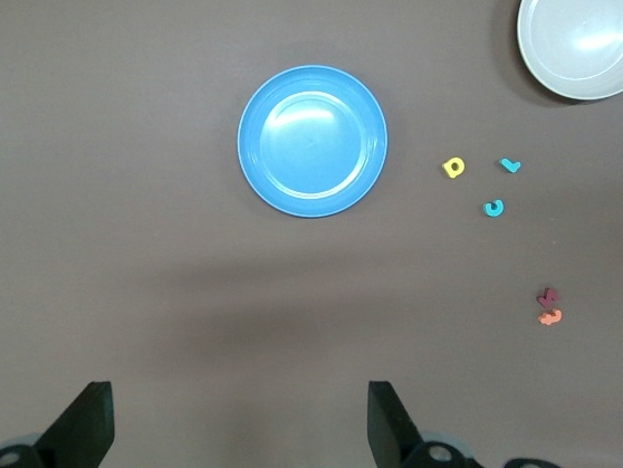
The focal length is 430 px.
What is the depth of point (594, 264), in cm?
62.1
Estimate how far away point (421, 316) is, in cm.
63.1
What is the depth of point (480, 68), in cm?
57.8
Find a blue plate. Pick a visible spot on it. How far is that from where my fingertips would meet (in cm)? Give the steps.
Where the fingertips would meet: pixel (242, 390), depth ≈ 16.4 cm
Blue plate: pixel (314, 127), depth ≈ 58.2 cm
Forward = object depth − fingertip depth = 58.2 − 16.4 = 41.8 cm
Right of the fingertips ≈ 7.1 cm
Down from the fingertips ≈ -19.6 cm
Straight-line distance = √(forward² + right² + down²) = √(41.8² + 7.1² + (-19.6)²) = 46.7 cm
